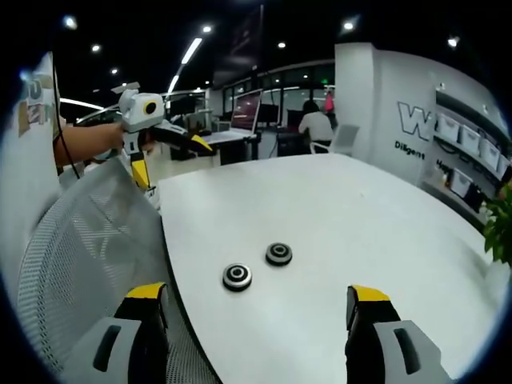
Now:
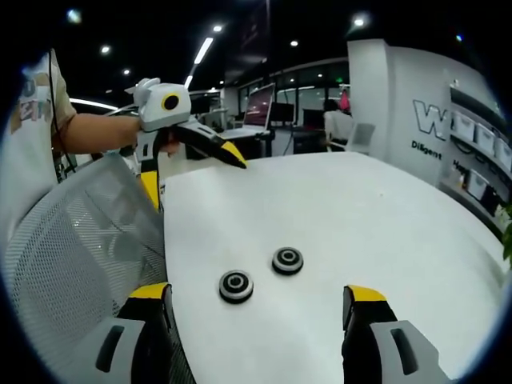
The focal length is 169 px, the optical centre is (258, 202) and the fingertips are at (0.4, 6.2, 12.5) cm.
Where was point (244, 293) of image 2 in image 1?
[245, 282]
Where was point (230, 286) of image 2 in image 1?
[232, 276]
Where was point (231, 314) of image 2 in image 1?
[235, 302]
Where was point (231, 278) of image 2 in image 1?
[233, 270]
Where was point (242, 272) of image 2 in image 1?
[241, 264]
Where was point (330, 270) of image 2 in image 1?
[316, 262]
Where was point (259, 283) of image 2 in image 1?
[255, 273]
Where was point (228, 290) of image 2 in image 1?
[231, 279]
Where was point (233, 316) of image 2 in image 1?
[236, 303]
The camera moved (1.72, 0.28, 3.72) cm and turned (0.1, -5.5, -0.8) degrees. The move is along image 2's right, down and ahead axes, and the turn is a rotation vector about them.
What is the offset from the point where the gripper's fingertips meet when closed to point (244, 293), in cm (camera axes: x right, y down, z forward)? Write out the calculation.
In image 1: (245, 282)
Lens distortion: noticeable, but triangulation still works here
Without the rotation = (245, 282) rotated by (-0.1, 5.5, 0.8) degrees = (260, 282)
Parallax in x = 260 - 244 = 16 px
Pixels from centre = 260 - 258 = 2 px
Depth = (focal length · move right - pixels from centre · move ahead) / parallax = (169 · 1.72 - 2 · 3.72) / 16 = (290.68 - 7.44) / 16 = 283.24 / 16 = 17.7 cm
Right of the camera ≈ -1.5 cm
Down from the camera ≈ 10.5 cm
Offset = (right, down, depth) - fingertips = (-1.5, 10.5, 17.7) - (0.4, 6.2, 12.5) = (-1.9, 4.3, 5.2) cm
Between the fingers? no
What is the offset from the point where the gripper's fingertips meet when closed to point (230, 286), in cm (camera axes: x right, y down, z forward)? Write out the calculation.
In image 1: (232, 276)
Lens distortion: too large to triangulate
Estimated depth ≈ 17.9 cm
Right of the camera ≈ -3.3 cm
Down from the camera ≈ 9.8 cm
Offset = (right, down, depth) - fingertips = (-3.3, 9.8, 17.9) - (0.4, 6.2, 12.5) = (-3.7, 3.6, 5.4) cm
Between the fingers? no
